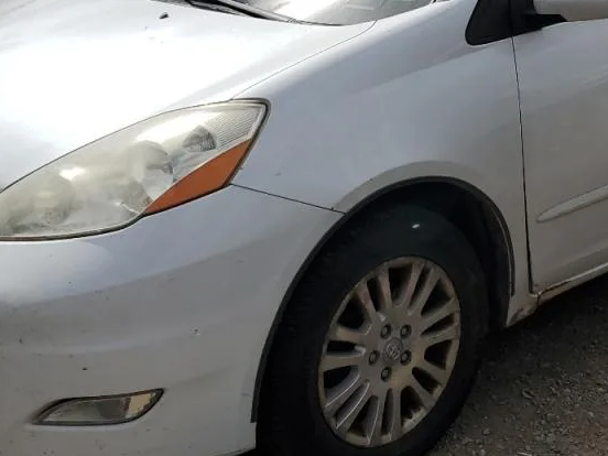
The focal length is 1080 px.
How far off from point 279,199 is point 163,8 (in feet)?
3.07

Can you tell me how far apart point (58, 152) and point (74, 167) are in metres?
0.07

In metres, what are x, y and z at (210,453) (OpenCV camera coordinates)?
(-0.21, 0.50, 2.51)

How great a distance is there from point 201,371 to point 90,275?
32 cm

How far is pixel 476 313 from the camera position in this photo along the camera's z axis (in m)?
2.89

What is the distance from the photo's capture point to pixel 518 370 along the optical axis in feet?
11.2

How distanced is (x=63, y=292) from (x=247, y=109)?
1.86 ft

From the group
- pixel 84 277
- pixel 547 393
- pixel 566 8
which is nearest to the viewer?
pixel 84 277

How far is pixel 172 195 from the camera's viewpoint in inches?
92.6

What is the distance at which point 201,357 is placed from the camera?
239 centimetres

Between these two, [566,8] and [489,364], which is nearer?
[566,8]

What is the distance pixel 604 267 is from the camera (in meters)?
3.29

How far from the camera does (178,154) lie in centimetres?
240

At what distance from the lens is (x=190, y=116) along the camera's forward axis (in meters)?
2.45

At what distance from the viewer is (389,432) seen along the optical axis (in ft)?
9.17

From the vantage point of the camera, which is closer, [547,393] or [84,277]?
[84,277]

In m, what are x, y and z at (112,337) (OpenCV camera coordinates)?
(-0.40, 0.23, 2.32)

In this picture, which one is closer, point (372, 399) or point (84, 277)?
point (84, 277)

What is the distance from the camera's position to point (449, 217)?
284 centimetres

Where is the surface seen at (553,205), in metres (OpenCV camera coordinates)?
(0.70, -0.06, 3.00)

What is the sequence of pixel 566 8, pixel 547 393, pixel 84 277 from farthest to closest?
pixel 547 393 → pixel 566 8 → pixel 84 277

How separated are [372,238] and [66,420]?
0.79 m

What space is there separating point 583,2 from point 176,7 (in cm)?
113
